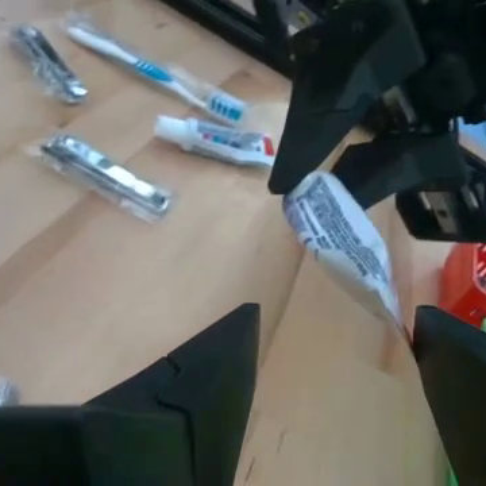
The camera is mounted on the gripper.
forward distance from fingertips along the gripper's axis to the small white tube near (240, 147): 25.5 cm
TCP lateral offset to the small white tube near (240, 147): left 6.1 cm
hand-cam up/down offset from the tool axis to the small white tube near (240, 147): up 0.7 cm
